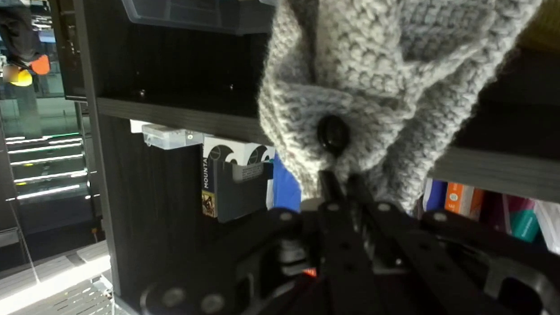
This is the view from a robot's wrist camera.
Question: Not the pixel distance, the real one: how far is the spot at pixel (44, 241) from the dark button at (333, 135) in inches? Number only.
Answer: 202

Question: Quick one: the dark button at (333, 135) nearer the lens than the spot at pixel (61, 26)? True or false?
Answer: True.

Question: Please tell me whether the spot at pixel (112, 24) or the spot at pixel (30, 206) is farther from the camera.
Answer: spot at pixel (30, 206)

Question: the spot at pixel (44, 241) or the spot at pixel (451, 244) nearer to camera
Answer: spot at pixel (451, 244)

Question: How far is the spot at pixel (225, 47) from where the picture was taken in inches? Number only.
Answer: 27

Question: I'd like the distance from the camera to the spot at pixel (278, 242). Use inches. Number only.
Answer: 4

